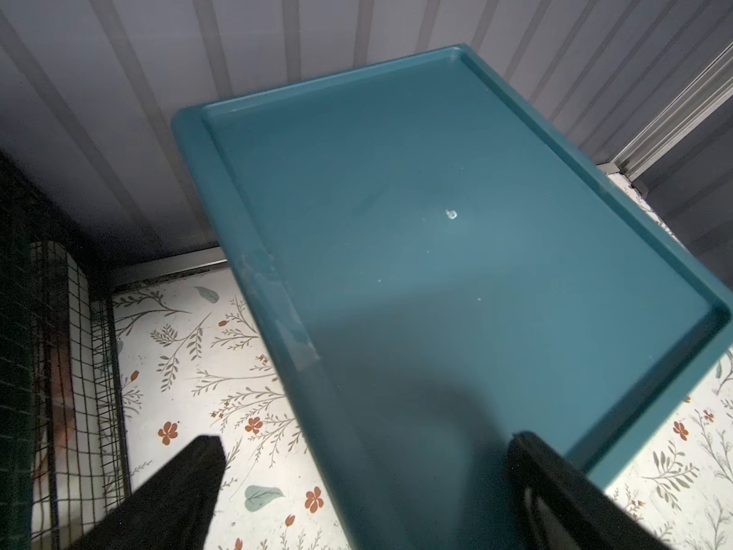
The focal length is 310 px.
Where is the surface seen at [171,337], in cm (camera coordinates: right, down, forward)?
(-19.9, 5.9, 30.9)

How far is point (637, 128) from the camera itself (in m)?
0.508

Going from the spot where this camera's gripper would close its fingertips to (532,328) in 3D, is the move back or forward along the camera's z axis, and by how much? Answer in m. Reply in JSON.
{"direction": "forward", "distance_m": 0.026}

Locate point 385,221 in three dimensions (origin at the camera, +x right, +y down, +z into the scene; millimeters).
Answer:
(8, -21, 131)

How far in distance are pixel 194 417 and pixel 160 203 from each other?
0.200 metres

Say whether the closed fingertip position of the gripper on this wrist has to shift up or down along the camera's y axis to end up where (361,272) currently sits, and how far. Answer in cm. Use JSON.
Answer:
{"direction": "up", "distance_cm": 5.1}

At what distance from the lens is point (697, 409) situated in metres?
0.345

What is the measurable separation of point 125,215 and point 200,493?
12.52 inches

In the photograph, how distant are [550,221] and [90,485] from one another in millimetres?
347

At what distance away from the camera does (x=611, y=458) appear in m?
0.102

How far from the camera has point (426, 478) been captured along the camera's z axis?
94 millimetres

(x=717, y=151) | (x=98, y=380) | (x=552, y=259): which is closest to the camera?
(x=552, y=259)

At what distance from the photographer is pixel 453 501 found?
93 millimetres

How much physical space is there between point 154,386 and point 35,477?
0.370ft

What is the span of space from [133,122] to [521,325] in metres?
0.303

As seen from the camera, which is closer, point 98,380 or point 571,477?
point 571,477

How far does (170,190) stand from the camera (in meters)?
0.302

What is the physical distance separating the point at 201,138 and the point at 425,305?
0.113m

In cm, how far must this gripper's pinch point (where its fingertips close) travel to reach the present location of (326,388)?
2.0

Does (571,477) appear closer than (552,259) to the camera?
Yes

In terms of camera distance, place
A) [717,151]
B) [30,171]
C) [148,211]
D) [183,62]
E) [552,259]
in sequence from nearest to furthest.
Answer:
1. [552,259]
2. [183,62]
3. [30,171]
4. [148,211]
5. [717,151]

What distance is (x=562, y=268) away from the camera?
13.6 centimetres

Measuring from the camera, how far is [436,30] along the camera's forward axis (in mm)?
266

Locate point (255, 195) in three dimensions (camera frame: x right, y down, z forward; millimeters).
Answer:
(-46, -31, 126)

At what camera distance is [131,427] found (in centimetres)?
27.0

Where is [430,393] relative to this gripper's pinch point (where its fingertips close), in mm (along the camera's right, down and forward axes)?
(24, -13, 10)

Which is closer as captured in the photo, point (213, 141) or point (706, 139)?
point (213, 141)
